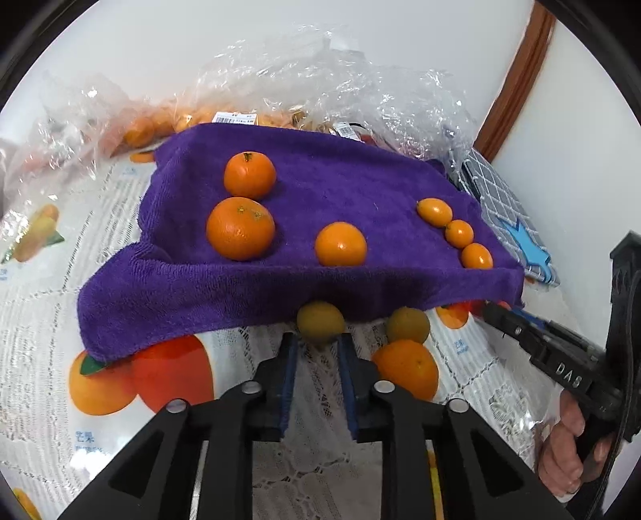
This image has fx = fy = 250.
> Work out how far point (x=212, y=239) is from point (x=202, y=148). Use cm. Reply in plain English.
12.2 centimetres or so.
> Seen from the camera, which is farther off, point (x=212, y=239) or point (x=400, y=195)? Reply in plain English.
It's point (x=400, y=195).
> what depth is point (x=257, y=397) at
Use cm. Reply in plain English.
About 7.3 centimetres.
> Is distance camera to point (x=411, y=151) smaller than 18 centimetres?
no
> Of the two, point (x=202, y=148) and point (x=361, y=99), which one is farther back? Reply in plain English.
Point (x=361, y=99) is deeper.
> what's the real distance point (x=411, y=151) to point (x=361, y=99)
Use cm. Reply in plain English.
Roughly 11.5 centimetres in a straight line.
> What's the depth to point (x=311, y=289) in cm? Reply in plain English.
It's about 11.7 centimetres away.
